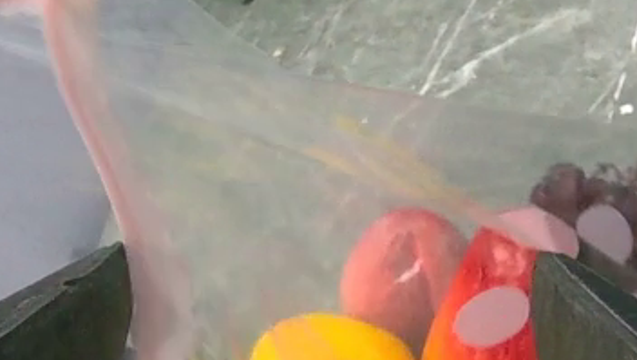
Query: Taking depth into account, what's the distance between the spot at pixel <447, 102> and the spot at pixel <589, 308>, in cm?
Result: The distance is about 43.7 centimeters.
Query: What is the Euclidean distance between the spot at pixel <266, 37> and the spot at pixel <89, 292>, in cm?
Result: About 59.2 centimeters apart.
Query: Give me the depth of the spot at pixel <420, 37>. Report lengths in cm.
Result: The spot at pixel <420, 37> sits about 57.2 centimeters away.
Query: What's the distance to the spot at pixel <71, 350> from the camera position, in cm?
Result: It's about 12.1 centimeters away.
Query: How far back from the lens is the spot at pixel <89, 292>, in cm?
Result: It's roughly 12.9 centimeters from the lens.
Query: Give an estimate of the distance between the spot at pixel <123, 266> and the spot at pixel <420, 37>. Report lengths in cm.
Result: Approximately 45.6 centimeters.
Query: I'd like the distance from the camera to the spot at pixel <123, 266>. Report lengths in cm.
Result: It's about 14.7 centimeters away.
